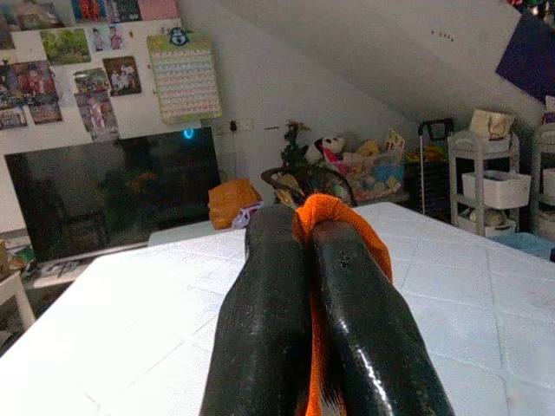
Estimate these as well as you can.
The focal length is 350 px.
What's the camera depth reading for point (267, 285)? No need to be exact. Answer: Around 6 centimetres.
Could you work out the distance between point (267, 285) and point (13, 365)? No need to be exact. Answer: Around 52 centimetres.
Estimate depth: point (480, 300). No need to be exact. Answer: Around 43 centimetres.
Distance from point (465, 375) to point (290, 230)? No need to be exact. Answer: Around 32 centimetres.
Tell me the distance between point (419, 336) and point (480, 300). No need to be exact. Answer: Around 44 centimetres.
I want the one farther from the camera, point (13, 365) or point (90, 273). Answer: Point (90, 273).
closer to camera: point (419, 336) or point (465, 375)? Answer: Point (419, 336).
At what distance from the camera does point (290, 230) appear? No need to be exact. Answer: Around 8 centimetres.
